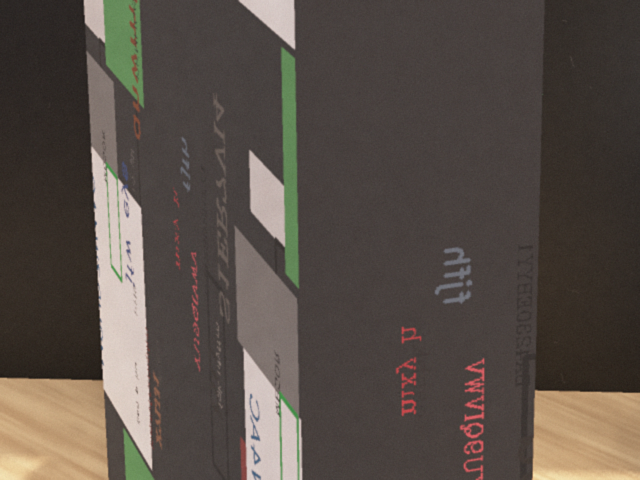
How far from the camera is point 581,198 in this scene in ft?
2.313

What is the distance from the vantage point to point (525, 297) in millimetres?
469

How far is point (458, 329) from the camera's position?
46.7 centimetres

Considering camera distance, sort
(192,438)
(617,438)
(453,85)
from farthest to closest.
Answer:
(617,438)
(192,438)
(453,85)

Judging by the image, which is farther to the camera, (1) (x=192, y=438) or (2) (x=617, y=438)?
(2) (x=617, y=438)

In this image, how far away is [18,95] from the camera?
0.707 m

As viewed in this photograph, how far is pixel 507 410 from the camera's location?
18.80 inches

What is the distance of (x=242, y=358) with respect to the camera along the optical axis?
500 mm

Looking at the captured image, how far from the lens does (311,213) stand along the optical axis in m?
0.447

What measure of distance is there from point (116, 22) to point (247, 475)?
130 mm

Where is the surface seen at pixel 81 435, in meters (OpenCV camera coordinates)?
(-0.073, 0.060, 0.704)

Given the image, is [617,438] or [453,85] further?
[617,438]

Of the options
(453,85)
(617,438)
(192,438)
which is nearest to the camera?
(453,85)

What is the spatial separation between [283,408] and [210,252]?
2.15 inches

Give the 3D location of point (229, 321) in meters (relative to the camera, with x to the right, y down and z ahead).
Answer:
(-0.020, 0.018, 0.506)

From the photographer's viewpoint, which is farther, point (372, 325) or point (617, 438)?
point (617, 438)

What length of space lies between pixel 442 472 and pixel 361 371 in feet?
0.103

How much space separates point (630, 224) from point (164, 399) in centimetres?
19.2

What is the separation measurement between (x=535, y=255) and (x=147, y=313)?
147 millimetres

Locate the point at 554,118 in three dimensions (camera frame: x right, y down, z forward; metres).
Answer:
(0.071, -0.037, 0.696)

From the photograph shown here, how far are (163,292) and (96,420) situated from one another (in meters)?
0.159

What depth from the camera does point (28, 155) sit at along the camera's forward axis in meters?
0.714

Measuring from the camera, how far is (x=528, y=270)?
1.533 feet
